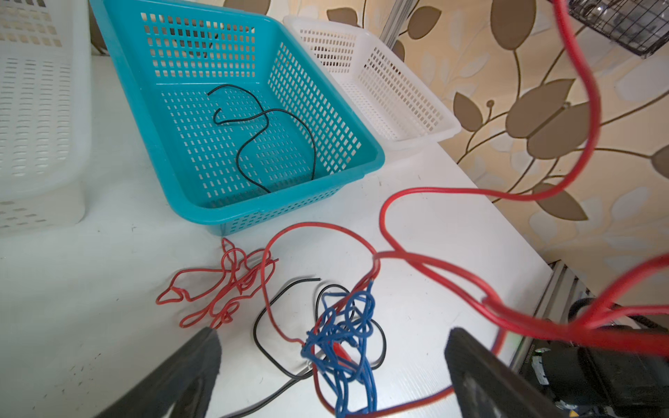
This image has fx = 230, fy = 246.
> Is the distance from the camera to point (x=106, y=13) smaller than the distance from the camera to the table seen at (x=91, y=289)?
No
